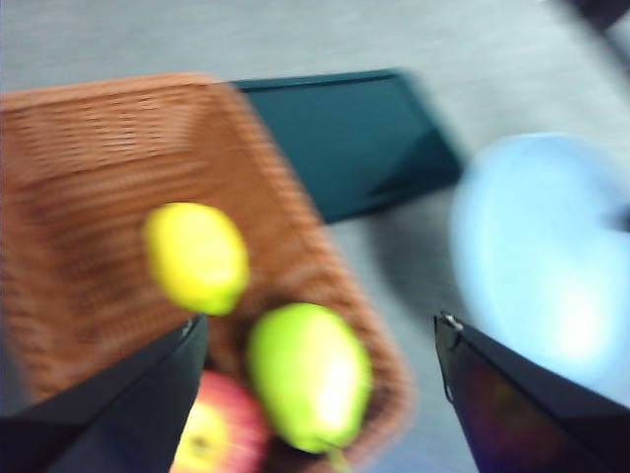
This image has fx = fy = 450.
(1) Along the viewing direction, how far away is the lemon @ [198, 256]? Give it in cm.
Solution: It's 28.3 cm away.
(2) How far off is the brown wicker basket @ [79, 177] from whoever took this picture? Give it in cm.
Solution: Around 33.1 cm.
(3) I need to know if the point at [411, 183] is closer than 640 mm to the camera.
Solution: yes
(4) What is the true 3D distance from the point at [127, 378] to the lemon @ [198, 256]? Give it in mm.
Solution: About 194 mm, straight-line.
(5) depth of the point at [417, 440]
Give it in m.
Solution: 0.352 m.
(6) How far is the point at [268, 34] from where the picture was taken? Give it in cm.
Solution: Roughly 49.4 cm.
